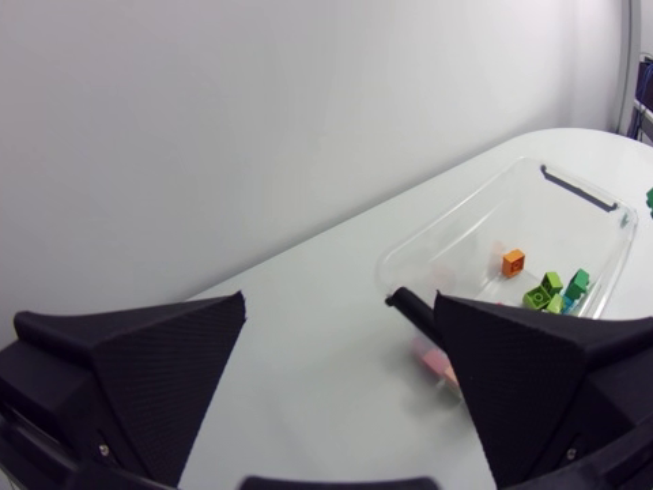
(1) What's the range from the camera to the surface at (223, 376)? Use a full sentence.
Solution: Seen from the camera, the surface at (223, 376) lies at a depth of 41.1 cm.
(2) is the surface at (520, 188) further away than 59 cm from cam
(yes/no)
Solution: no
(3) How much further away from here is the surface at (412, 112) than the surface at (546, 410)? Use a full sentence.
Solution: The surface at (412, 112) is more remote from the camera than the surface at (546, 410) by 48.8 cm.
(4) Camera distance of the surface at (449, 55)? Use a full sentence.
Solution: From the lens, the surface at (449, 55) is about 49.0 cm away.
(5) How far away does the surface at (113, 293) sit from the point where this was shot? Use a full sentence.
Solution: Measured from the camera, the surface at (113, 293) is 47.4 cm away.
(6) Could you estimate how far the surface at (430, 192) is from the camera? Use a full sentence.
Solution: The camera sees the surface at (430, 192) at a depth of 60.6 cm.
